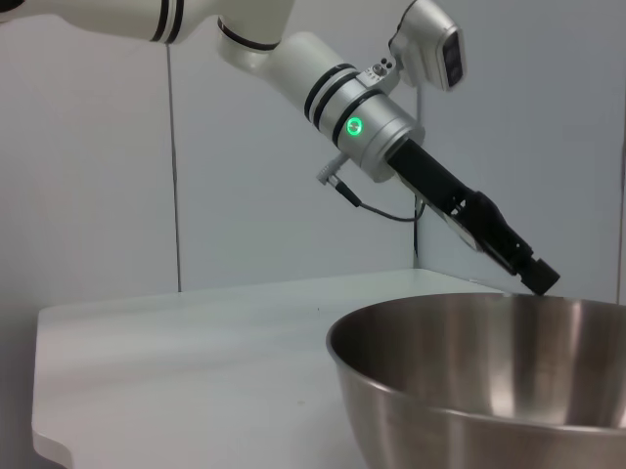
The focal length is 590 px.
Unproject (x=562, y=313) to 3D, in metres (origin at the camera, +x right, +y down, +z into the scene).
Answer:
(0.163, 0.052, 0.401)

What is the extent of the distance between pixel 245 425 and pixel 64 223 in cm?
49.8

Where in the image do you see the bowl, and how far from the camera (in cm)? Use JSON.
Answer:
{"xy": [479, 375], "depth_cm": 40.3}

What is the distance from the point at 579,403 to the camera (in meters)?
0.381

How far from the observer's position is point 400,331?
400mm

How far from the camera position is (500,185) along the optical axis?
2.780 ft

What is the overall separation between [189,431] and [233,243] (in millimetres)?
507

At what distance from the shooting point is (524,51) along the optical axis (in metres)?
0.779

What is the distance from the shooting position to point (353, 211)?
0.997m

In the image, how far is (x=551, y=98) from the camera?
0.738m

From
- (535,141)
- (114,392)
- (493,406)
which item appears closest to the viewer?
(493,406)

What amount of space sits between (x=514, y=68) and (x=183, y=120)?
1.519 feet

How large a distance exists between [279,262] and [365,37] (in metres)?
0.390

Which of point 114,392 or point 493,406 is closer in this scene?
point 493,406

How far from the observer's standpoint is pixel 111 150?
819 millimetres

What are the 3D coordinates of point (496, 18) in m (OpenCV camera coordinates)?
(0.245, -0.303, 0.830)

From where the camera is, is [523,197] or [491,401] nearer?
[491,401]

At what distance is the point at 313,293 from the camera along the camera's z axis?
870 millimetres
